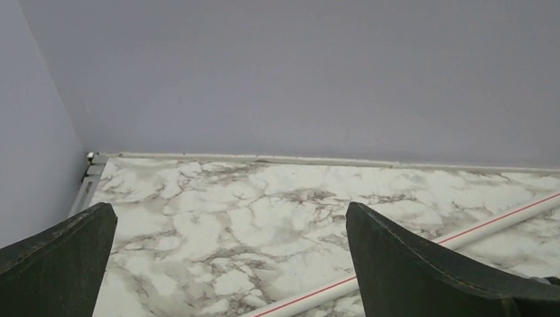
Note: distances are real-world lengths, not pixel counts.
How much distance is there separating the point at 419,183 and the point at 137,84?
0.533 metres

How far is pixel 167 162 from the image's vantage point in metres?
0.739

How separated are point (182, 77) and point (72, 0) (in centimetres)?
19.3

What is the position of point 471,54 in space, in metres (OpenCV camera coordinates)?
(0.283, -0.155, 0.606)

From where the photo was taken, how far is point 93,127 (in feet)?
2.365

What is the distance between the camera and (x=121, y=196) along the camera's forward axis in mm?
676

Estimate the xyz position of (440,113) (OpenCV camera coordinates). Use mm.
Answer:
(273, -77, 693)

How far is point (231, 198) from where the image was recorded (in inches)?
27.12

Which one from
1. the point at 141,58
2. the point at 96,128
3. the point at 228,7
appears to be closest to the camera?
the point at 228,7

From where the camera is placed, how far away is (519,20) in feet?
1.857

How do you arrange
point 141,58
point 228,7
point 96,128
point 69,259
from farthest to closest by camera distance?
point 96,128 → point 141,58 → point 228,7 → point 69,259

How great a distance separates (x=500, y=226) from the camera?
26.15 inches

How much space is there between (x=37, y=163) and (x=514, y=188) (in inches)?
32.58

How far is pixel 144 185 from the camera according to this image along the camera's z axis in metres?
0.694

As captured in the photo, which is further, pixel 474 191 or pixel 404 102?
pixel 474 191

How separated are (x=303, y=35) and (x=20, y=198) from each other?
48.5 cm

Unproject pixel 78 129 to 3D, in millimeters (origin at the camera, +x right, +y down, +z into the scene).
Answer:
(-390, -56, 723)

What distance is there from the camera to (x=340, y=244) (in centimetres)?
63.5

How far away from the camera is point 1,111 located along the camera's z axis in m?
0.503

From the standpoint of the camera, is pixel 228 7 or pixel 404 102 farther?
pixel 404 102

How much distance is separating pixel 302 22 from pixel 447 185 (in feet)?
1.329

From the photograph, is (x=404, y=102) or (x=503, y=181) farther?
(x=503, y=181)

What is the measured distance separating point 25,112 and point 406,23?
0.574 m
